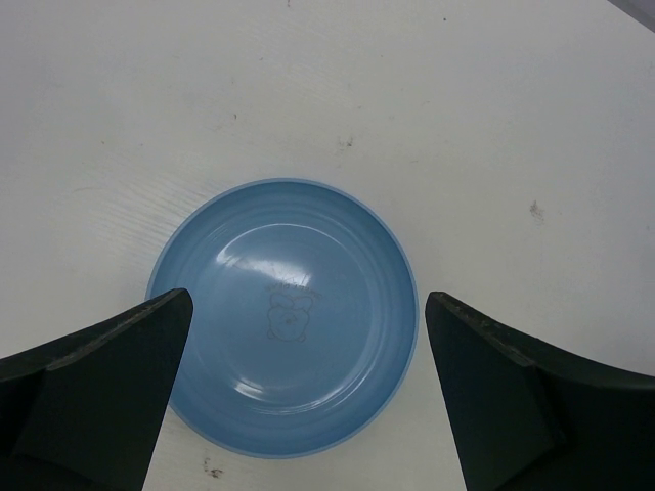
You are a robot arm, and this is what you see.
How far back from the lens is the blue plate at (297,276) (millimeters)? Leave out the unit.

309

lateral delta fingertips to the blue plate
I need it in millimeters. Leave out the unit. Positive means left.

15

